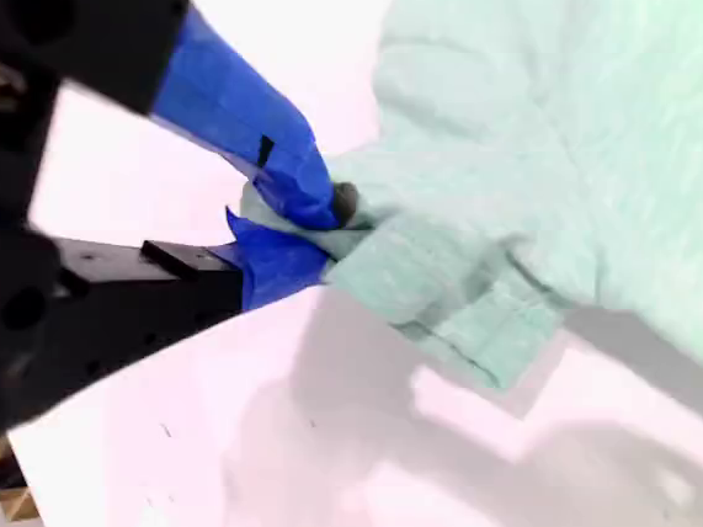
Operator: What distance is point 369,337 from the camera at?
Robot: Approximately 18 cm.
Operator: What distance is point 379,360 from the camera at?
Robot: Approximately 18 cm.
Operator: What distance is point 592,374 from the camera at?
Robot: Approximately 13 cm.
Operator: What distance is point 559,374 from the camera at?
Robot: Approximately 13 cm.
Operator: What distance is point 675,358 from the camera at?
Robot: Approximately 12 cm.
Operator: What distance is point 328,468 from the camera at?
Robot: Approximately 18 cm.
